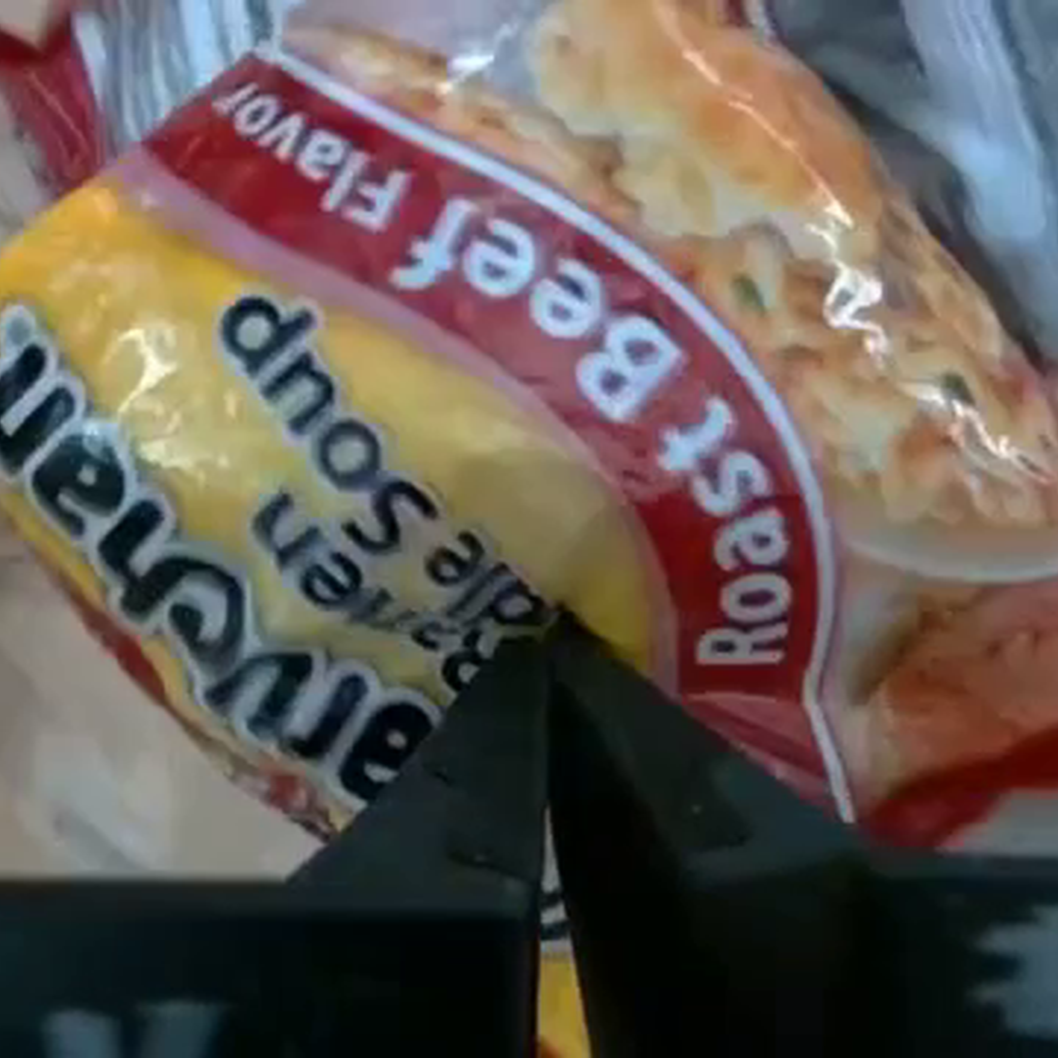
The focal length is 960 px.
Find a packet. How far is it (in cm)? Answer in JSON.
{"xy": [495, 339], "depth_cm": 9.3}
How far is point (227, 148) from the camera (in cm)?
9.7
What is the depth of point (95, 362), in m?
0.095
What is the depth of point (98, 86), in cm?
12.1
